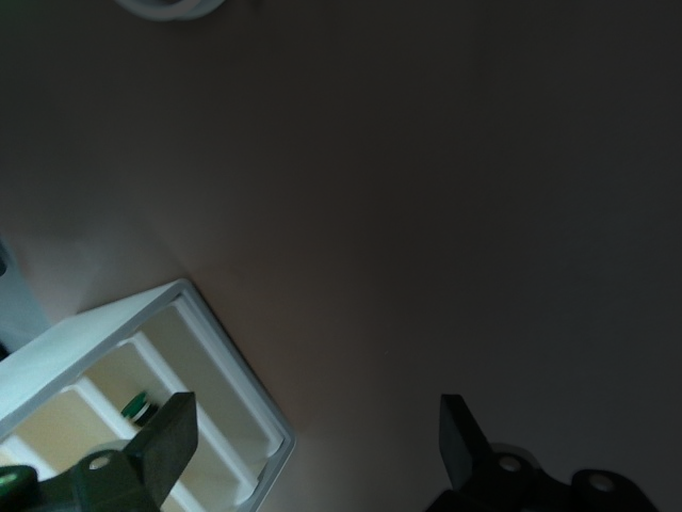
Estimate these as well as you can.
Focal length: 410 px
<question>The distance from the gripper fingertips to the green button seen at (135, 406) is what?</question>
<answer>~43.8 centimeters</answer>
